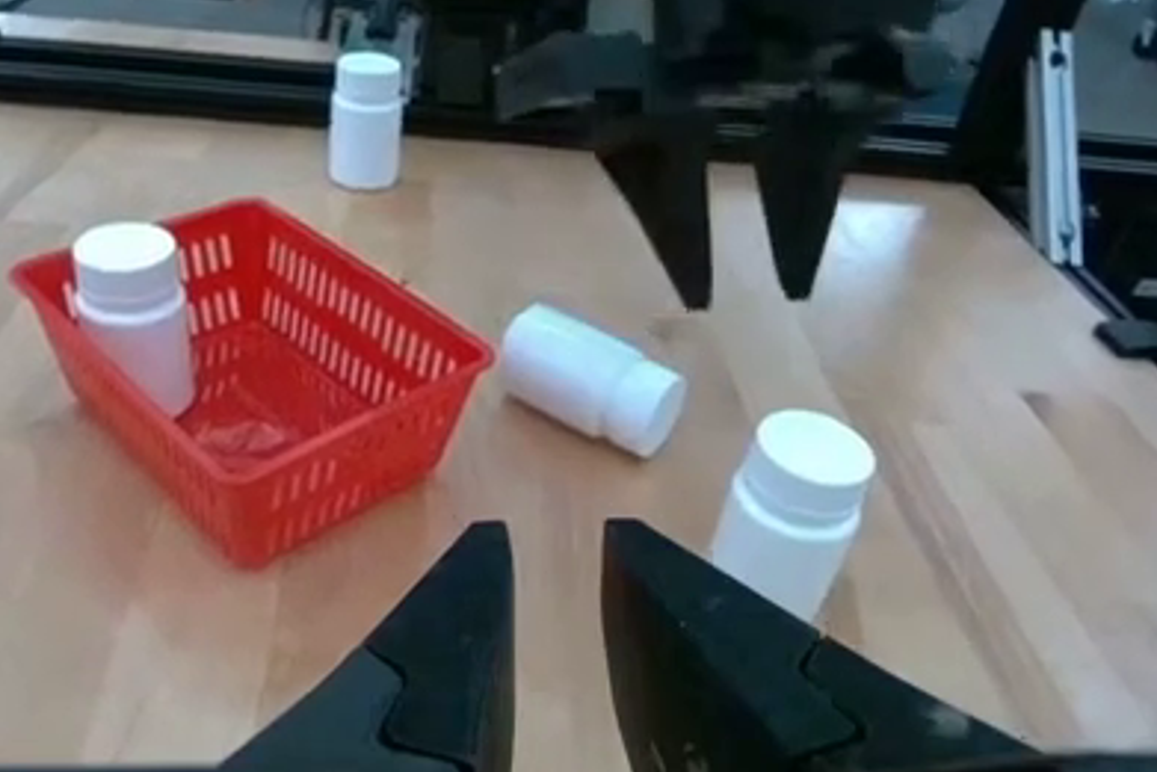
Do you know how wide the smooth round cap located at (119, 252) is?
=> 3.7 cm
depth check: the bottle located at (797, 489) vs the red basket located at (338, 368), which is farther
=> The red basket
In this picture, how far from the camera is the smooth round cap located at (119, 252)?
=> 34.2 cm
